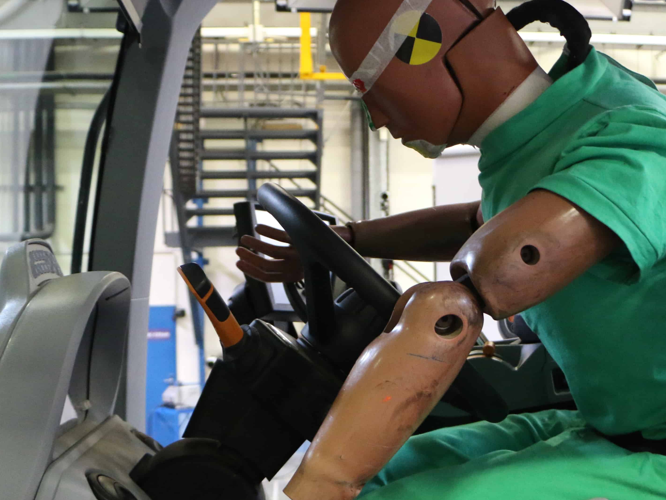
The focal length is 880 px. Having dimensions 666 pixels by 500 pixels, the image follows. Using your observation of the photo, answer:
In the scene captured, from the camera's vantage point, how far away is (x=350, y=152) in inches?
393

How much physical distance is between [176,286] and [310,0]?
7.19 meters

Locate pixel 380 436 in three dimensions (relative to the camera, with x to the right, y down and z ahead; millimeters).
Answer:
(48, 187, 870)

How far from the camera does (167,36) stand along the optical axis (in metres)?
2.25

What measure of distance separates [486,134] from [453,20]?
6.5 inches

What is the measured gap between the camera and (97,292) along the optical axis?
0.96m

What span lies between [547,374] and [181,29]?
1.27 meters

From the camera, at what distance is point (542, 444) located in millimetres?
1156

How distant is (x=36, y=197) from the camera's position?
2.47 metres

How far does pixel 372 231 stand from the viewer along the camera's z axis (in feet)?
5.59

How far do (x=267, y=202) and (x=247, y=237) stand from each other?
1.02 ft

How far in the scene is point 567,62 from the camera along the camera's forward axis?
4.04 ft

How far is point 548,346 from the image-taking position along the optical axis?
1.22 meters

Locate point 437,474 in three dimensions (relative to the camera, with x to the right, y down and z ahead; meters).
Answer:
(0.13, 0.28, 1.08)

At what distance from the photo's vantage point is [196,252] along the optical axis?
8.88 m

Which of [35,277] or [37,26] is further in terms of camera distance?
[37,26]

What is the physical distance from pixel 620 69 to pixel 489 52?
214mm

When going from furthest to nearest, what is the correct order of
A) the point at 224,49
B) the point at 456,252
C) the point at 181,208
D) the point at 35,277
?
the point at 224,49 > the point at 181,208 > the point at 456,252 > the point at 35,277

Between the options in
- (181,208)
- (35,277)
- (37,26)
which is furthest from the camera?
(181,208)

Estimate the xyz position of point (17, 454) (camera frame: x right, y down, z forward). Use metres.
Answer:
(-0.30, 0.20, 0.87)

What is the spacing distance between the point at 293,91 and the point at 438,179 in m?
4.99

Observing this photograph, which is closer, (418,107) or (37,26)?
(418,107)

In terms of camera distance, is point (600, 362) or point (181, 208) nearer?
point (600, 362)
